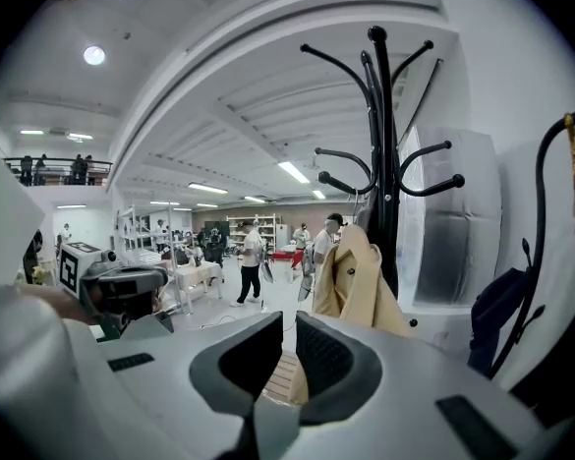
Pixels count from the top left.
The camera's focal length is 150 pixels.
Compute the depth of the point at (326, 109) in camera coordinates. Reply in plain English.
Looking through the camera, the point at (326, 109) is about 57.3 inches away.
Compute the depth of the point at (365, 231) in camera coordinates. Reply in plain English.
Looking through the camera, the point at (365, 231) is about 10.4 inches away.
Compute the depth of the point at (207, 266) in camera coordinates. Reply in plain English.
Looking through the camera, the point at (207, 266) is about 109.1 inches away.
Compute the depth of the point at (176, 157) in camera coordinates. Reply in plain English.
Looking through the camera, the point at (176, 157) is about 96.8 inches away.
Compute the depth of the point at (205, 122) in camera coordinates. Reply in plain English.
Looking through the camera, the point at (205, 122) is about 63.3 inches away.
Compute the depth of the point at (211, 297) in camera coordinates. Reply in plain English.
Looking through the camera, the point at (211, 297) is about 112.8 inches away.
